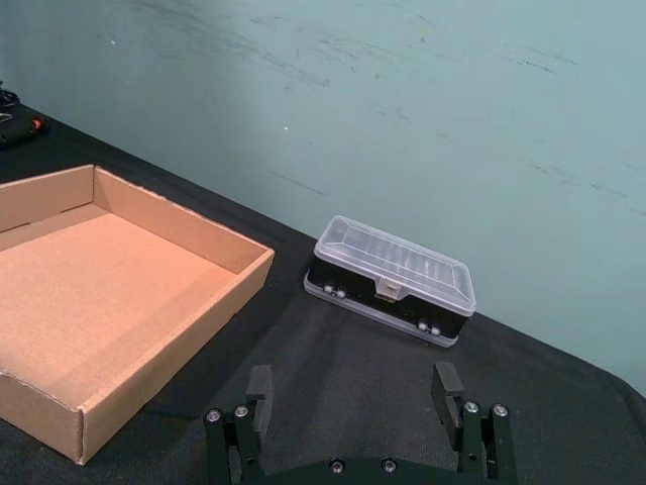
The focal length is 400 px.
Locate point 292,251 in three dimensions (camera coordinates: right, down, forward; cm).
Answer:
(-3.3, 0.9, 44.3)

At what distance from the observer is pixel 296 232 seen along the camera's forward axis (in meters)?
0.477

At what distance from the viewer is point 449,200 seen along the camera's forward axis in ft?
2.216

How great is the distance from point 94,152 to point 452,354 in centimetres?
47.7

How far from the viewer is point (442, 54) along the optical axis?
1.965ft

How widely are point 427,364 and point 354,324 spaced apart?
0.072 m

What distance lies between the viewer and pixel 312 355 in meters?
0.315

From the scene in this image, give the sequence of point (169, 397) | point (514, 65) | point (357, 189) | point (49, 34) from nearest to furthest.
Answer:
1. point (169, 397)
2. point (514, 65)
3. point (357, 189)
4. point (49, 34)

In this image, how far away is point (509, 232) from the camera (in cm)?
66.1

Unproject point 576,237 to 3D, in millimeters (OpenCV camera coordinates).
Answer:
(405, -9, 628)

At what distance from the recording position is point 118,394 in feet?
0.638

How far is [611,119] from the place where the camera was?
21.92 inches

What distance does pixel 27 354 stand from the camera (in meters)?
0.234

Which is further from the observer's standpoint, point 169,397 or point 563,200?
point 563,200

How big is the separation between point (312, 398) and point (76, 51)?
35.31 inches

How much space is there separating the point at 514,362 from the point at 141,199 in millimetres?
403

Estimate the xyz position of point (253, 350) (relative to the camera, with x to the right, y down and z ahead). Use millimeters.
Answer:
(-51, 80, 299)

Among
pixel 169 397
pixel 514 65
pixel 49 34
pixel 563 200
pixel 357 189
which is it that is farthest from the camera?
pixel 49 34

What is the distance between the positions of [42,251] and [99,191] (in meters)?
0.092

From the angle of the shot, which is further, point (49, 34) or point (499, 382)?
point (49, 34)

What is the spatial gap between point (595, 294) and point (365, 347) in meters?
0.513

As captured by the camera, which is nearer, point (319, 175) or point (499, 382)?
point (499, 382)

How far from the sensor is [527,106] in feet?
1.923
